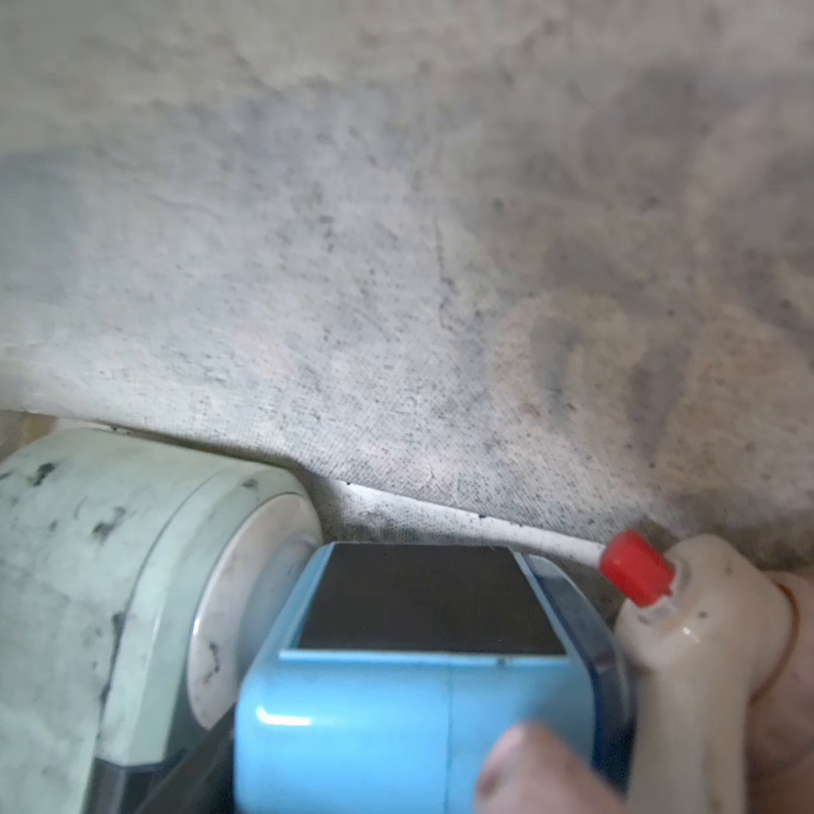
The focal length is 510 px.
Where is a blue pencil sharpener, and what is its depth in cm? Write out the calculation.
Location: (422, 646)
Edge pixels: (236, 726), (633, 726)
Span in pixels = 633 − 236 = 397 px
Real span ≈ 5.6 cm
Depth = focal length × real span / span in pixels = 510 × 5.6 / 397 = 7.2 cm
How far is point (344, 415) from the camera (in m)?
0.097
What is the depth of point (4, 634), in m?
0.095
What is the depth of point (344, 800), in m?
0.066
